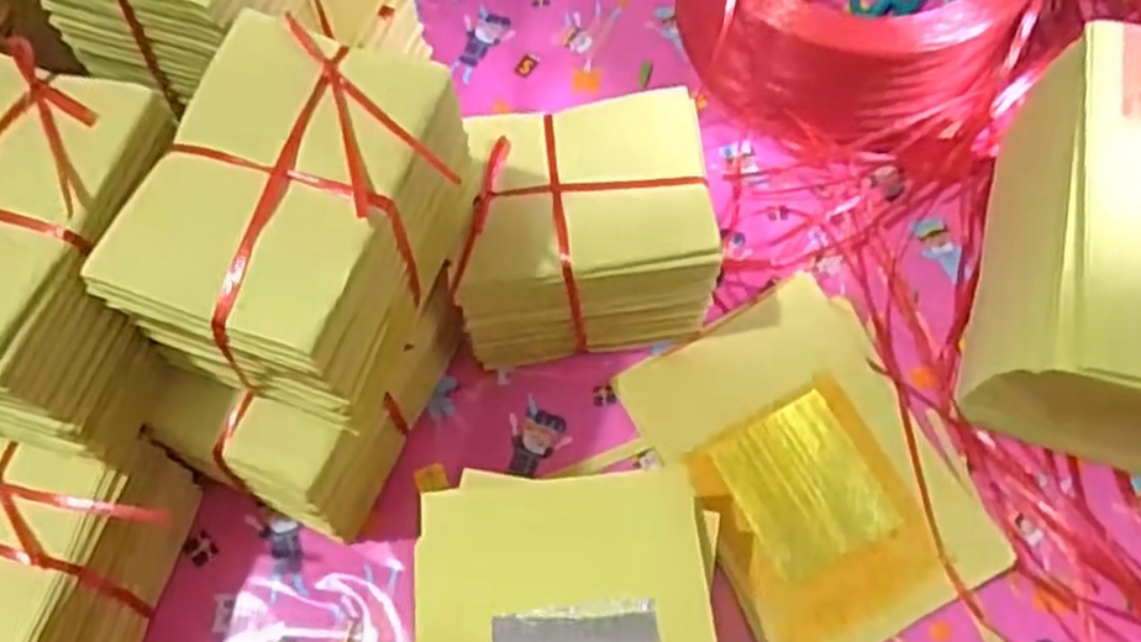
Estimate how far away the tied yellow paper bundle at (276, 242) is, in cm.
47.2
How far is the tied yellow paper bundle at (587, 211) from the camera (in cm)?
61.3
